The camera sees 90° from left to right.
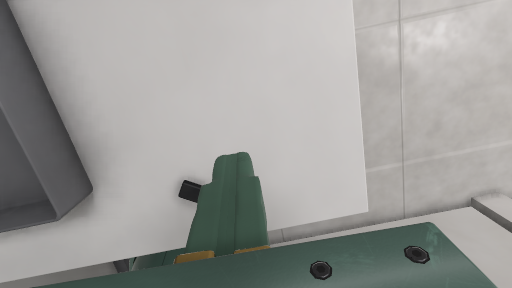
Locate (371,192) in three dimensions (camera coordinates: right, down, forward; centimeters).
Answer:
(54.3, 22.8, 120.6)

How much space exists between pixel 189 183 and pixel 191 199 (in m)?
0.02

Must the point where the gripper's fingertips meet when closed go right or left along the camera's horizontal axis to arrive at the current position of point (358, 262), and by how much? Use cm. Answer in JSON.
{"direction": "right", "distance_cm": 3.4}

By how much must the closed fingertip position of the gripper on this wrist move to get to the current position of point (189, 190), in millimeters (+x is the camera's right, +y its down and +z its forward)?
(-54, 32, 102)

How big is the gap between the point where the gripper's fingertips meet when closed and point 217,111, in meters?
0.10

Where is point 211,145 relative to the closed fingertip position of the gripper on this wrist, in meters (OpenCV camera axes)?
(-0.031, -0.013, 0.097)

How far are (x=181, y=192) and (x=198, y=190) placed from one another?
0.02 metres

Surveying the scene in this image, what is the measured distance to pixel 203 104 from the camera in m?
0.24

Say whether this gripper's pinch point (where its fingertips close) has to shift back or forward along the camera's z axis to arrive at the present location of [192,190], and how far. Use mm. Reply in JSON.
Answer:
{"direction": "forward", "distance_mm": 102}

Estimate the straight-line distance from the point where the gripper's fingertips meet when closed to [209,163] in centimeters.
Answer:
10.8

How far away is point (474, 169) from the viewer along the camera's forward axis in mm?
1185

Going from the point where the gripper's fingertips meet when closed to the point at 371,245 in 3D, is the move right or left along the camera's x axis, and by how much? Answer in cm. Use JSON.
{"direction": "right", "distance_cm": 3.9}

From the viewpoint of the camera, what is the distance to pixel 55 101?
0.757 feet

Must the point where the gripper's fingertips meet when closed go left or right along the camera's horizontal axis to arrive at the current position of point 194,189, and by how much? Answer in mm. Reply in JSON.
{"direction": "left", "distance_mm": 49}

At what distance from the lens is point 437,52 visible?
3.336 feet

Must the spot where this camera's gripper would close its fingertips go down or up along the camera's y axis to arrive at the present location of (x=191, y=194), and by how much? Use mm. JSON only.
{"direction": "down", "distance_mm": 36}

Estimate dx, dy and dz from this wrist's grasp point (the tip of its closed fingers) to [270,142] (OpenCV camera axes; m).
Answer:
(0.026, -0.016, 0.098)

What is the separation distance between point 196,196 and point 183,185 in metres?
0.02

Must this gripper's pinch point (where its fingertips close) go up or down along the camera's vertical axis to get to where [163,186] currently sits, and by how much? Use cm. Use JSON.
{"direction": "down", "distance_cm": 2.9}

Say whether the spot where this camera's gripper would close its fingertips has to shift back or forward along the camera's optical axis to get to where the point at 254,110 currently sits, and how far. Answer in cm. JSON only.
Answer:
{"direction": "forward", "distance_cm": 8.7}
